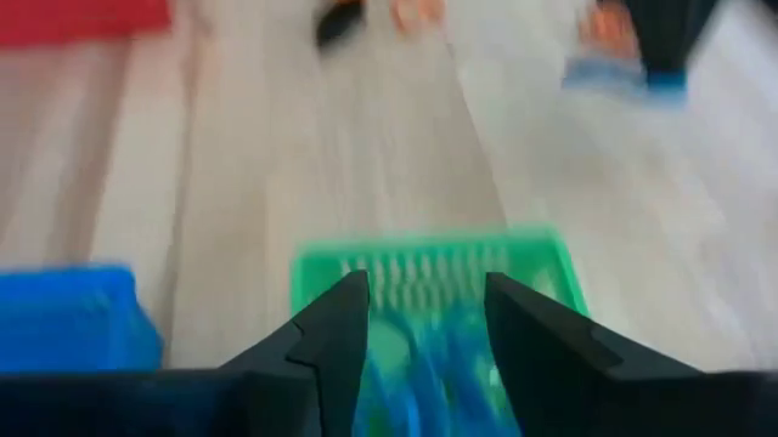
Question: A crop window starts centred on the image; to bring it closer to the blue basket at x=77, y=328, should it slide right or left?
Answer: left

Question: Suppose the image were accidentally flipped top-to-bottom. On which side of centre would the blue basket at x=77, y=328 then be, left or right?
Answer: left

